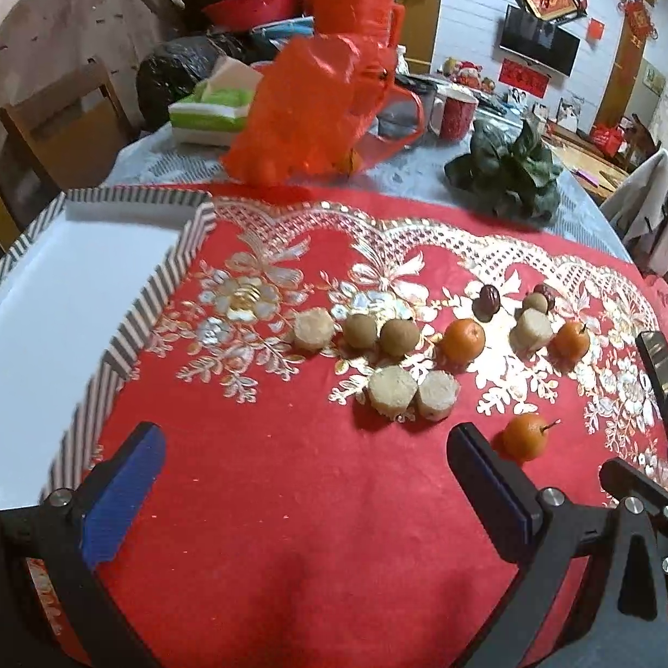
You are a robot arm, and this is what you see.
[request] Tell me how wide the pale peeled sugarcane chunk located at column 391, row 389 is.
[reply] roughly 3.0 cm
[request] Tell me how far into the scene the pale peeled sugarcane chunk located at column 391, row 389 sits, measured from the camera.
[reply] roughly 20.1 cm
